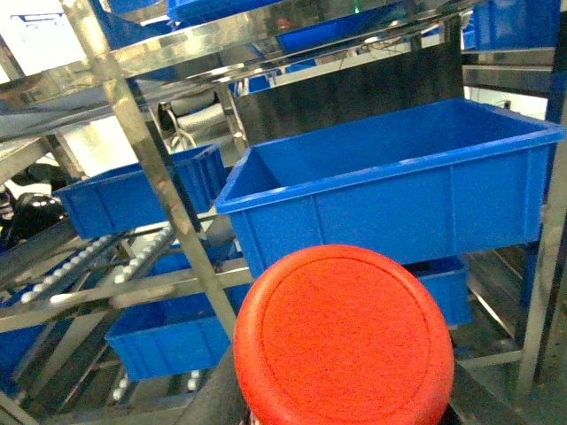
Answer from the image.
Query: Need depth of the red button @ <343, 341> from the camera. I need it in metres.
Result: I'd estimate 0.064 metres.
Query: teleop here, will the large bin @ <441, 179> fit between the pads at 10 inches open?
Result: No.
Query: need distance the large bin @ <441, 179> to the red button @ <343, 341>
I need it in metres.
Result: 0.452 metres
